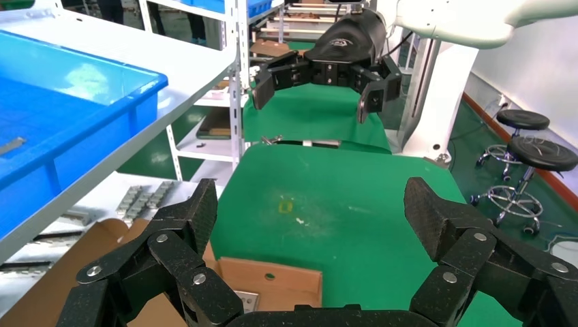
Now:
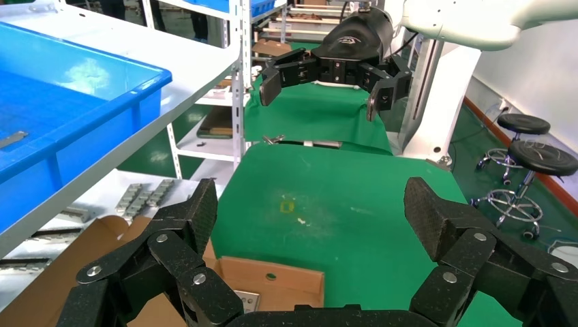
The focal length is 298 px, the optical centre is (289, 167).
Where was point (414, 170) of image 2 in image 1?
[413, 169]
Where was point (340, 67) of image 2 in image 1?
[332, 70]
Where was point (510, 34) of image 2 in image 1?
[504, 32]
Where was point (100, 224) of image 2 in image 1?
[100, 227]
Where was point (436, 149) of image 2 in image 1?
[435, 146]
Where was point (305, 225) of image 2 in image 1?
[303, 225]
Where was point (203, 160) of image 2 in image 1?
[203, 161]
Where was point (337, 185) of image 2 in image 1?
[335, 184]
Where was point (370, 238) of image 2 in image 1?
[368, 236]
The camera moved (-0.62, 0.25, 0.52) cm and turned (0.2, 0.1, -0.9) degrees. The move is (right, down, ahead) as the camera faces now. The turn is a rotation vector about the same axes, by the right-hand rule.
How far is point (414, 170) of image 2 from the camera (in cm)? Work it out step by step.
Match in image 1: (413, 169)
Lens distortion: small
Without the rotation = (413, 169) rotated by (-0.2, -0.1, 0.9) degrees = (412, 172)
Parallax in x = 412 - 414 = -2 px, too small to triangulate
Estimated depth ~ 83.6 cm
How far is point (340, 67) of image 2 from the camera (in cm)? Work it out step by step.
Match in image 1: (332, 70)
Lens distortion: small
Without the rotation = (332, 70) rotated by (-0.2, -0.1, 0.9) degrees = (333, 72)
Parallax in x = 333 - 340 = -7 px, too small to triangulate
Estimated depth ~ 31.9 cm
